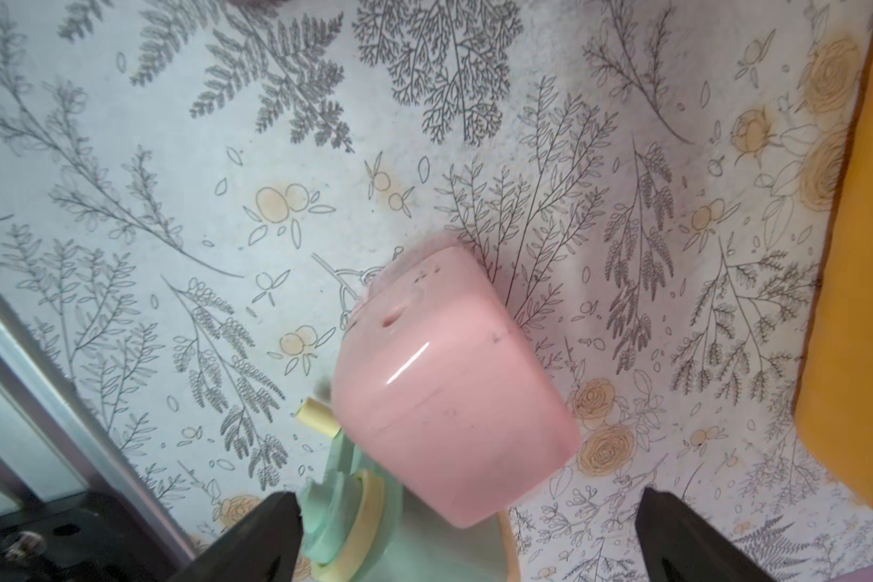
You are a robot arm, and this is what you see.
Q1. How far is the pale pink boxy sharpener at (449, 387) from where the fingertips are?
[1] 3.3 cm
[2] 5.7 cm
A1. 1

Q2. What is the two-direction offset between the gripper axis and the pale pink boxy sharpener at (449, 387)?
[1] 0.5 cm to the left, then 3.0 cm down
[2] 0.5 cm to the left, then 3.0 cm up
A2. 2

